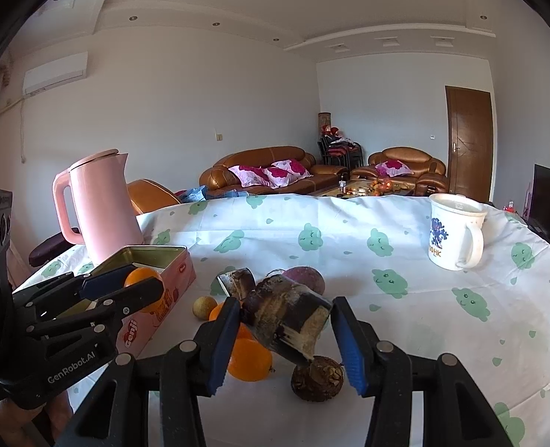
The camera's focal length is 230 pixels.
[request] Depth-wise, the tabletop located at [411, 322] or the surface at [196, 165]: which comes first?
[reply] the tabletop located at [411, 322]
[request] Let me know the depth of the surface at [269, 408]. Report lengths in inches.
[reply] approximately 5.1in
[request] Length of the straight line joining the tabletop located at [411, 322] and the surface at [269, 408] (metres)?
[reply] approximately 0.164m
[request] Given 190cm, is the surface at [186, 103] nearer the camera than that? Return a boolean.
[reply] false
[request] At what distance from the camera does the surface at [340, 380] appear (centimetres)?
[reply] approximately 13.4cm
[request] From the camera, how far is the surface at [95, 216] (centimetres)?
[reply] approximately 34.6cm
